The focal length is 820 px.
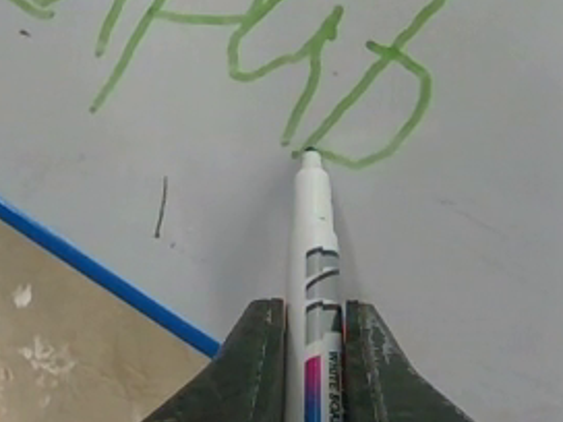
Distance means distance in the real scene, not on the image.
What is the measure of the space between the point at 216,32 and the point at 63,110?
0.148ft

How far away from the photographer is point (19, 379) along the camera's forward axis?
38.2 cm

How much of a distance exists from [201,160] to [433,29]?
0.066 metres

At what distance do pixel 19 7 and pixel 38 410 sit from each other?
0.781 ft

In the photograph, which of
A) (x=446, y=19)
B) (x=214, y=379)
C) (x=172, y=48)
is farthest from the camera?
(x=172, y=48)

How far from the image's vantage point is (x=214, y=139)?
0.646 ft

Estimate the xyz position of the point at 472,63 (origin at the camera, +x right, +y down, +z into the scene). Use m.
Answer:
(0.040, -0.031, 0.167)

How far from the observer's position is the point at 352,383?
10.7 centimetres

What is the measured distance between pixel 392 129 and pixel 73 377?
259mm

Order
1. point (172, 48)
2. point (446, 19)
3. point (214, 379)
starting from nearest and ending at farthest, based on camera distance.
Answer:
1. point (214, 379)
2. point (446, 19)
3. point (172, 48)

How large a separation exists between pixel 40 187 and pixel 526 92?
0.407 feet

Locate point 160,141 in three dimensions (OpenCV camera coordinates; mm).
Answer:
(-29, -17, 200)

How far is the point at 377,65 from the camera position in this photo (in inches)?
6.81

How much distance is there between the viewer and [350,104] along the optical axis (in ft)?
0.586

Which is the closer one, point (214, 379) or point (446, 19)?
point (214, 379)

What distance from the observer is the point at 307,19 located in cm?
17.7

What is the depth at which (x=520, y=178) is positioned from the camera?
17.6 centimetres

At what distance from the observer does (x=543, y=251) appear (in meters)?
0.185

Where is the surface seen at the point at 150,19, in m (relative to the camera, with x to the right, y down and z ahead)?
(-0.030, -0.044, 0.188)

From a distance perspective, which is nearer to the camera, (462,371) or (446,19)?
(446,19)

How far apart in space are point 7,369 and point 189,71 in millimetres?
242

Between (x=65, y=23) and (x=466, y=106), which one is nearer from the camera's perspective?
(x=466, y=106)

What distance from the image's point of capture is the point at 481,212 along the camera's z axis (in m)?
0.182
